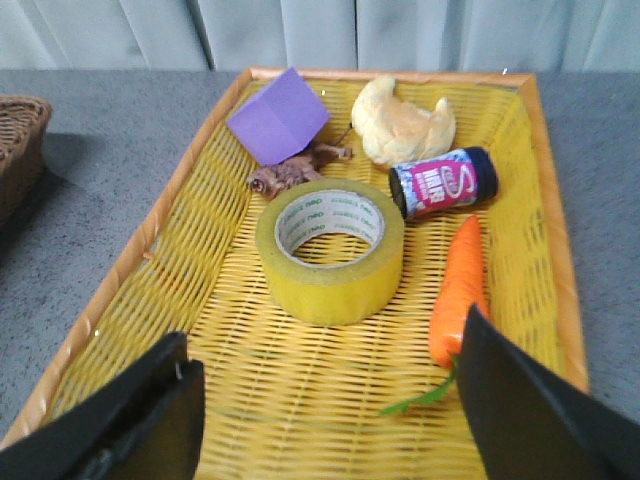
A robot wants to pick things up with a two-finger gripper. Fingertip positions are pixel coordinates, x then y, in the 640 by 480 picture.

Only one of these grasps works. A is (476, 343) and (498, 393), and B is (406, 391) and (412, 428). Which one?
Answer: B

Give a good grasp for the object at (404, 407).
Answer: [[410, 389], [421, 431]]

